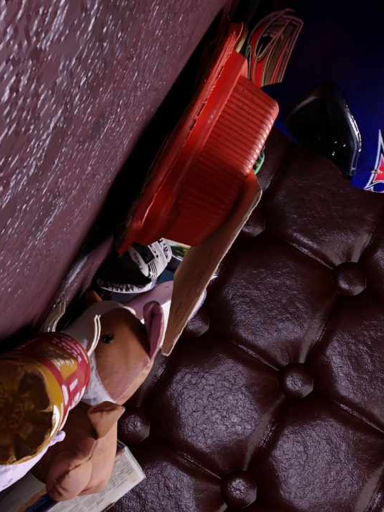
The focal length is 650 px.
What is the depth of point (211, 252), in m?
0.572
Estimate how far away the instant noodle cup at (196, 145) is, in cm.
55.6
